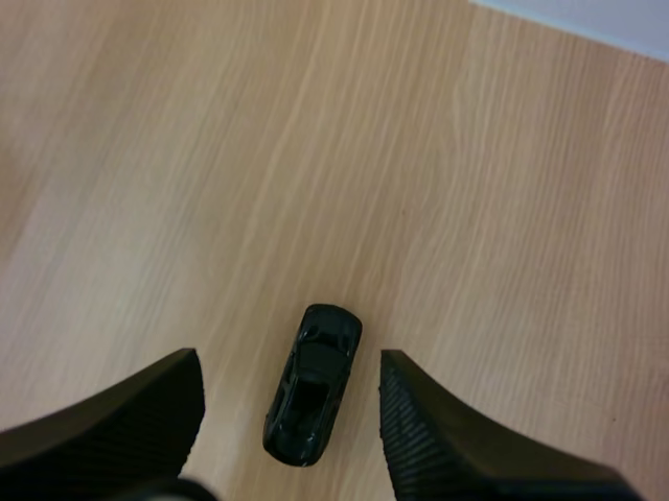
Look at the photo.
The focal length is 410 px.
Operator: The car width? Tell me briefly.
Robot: Side to side, the width of the car is about 2.6 cm.
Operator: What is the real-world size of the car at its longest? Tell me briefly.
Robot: The longest side of the car is approximately 6.8 cm.
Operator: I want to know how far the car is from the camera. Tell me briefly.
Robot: The car lies at roughly 16.6 cm from the camera.
